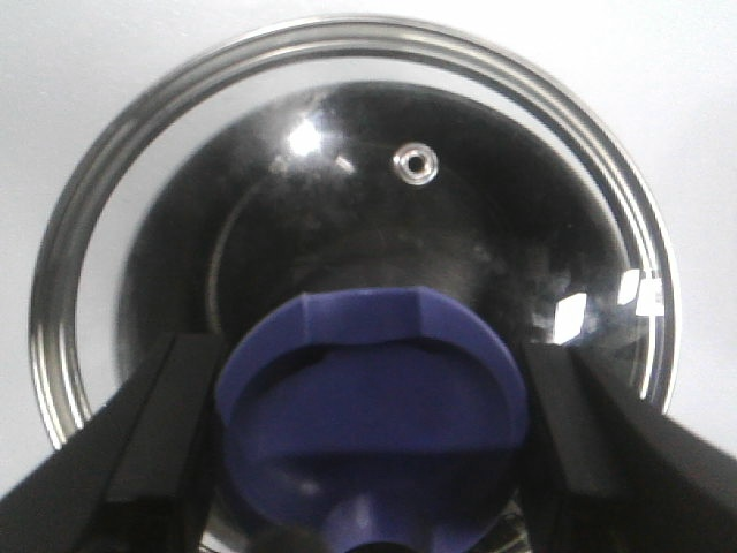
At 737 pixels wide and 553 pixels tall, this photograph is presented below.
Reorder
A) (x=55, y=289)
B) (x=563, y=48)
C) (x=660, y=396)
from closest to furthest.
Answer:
(x=55, y=289), (x=660, y=396), (x=563, y=48)

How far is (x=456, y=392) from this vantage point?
9.4 cm

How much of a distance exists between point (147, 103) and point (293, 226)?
63mm

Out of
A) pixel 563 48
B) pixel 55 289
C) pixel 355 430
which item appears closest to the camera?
pixel 355 430

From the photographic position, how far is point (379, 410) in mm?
94

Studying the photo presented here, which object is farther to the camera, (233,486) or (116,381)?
(116,381)

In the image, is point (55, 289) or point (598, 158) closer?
point (55, 289)

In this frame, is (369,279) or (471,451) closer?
(471,451)

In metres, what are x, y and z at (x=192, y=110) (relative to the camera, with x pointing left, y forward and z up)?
(0.060, 0.193, 0.048)

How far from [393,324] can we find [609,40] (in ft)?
0.761

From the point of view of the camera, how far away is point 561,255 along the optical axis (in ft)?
0.656

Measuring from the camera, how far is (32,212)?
26.0 cm

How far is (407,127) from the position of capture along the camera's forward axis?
0.203m

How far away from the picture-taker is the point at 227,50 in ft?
0.601

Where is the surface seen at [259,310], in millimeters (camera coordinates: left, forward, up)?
(41, 212, -22)

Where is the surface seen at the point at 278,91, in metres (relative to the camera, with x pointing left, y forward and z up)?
(0.032, 0.198, 0.056)

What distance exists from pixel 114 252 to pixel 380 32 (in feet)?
0.391

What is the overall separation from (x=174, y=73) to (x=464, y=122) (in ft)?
0.322

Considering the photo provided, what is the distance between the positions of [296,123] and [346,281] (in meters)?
0.060

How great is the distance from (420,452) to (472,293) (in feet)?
0.410

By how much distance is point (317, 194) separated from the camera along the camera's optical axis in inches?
8.08

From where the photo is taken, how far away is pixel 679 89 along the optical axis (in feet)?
0.880

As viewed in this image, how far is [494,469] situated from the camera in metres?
0.095
